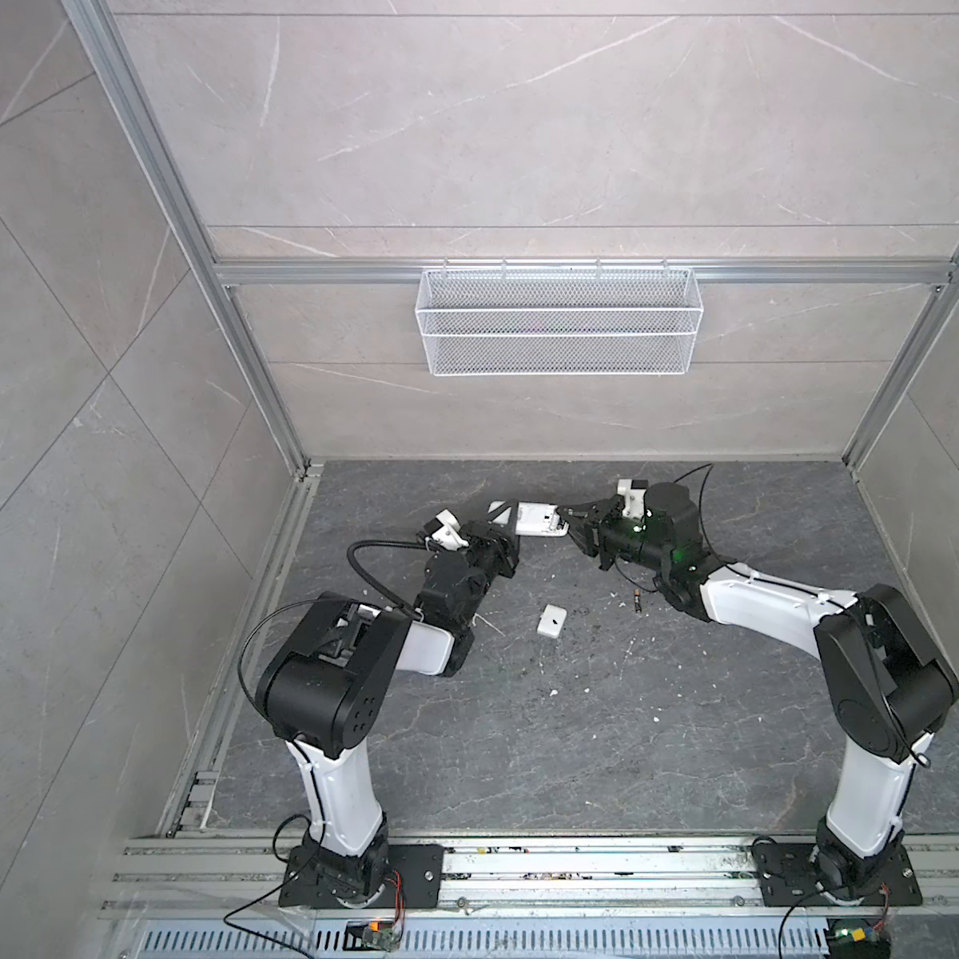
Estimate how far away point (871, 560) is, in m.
1.075
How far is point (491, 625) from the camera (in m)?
0.986
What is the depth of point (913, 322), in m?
1.025
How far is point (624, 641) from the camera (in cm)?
97.2
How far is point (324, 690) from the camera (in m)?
0.505
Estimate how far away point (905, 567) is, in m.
1.121
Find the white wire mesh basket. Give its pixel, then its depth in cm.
(474, 333), 101.4 cm
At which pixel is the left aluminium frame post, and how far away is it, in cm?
(167, 173), 80.9 cm
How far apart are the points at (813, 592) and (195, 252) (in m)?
0.984
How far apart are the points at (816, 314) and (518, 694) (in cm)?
81.7
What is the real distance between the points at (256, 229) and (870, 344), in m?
1.057
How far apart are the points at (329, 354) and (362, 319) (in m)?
0.104
